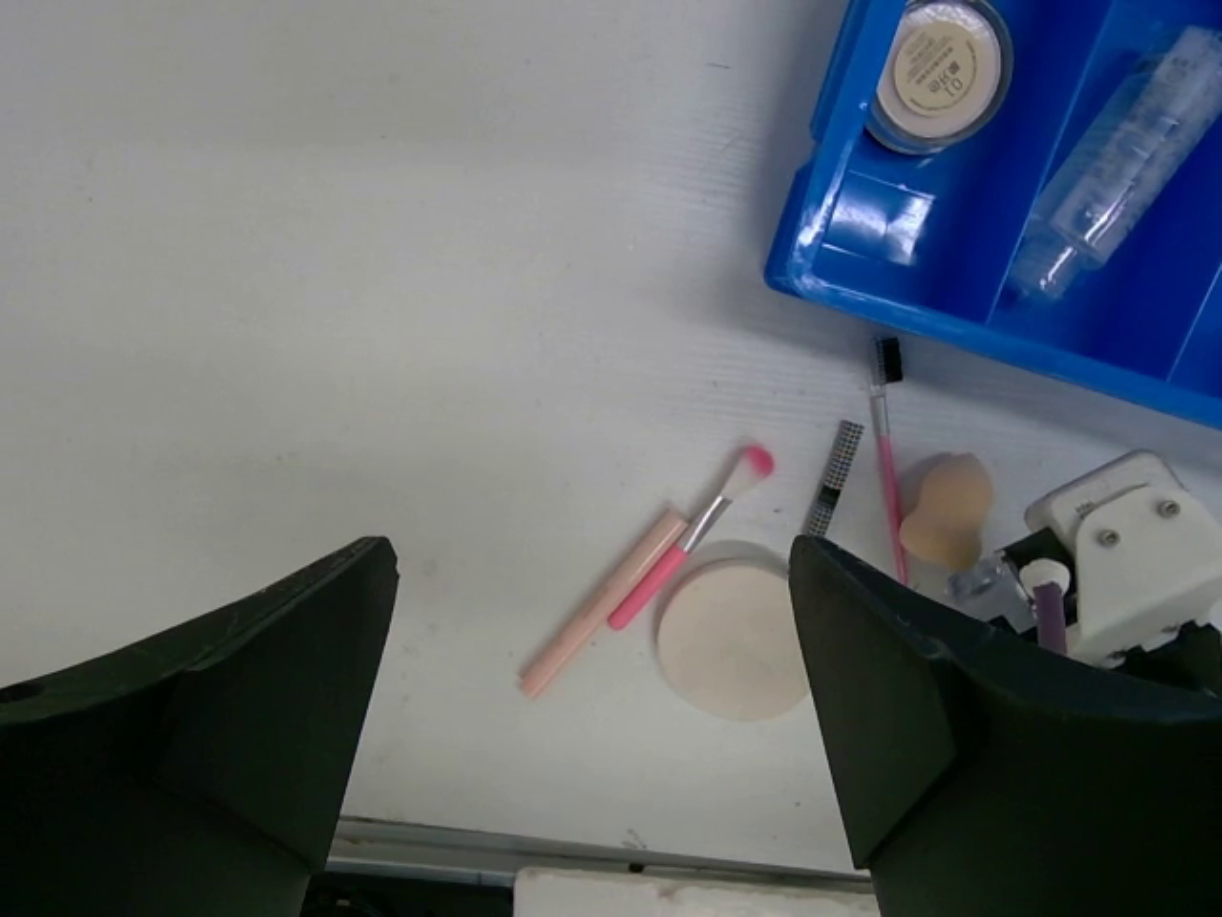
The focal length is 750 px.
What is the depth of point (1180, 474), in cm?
38.1
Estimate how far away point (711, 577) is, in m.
0.386
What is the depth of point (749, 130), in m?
0.348
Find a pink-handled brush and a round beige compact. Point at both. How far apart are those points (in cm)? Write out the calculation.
Pink-handled brush: at (757, 463), depth ≈ 38.1 cm
Round beige compact: at (728, 635), depth ≈ 39.0 cm
Gap in the image plane ≈ 9.1 cm
Depth gap = 39.0 - 38.1 = 0.9 cm
Straight-line distance = sqrt(gap in the image plane^2 + depth gap^2) = sqrt(9.1^2 + 0.9^2) = 9.1 cm
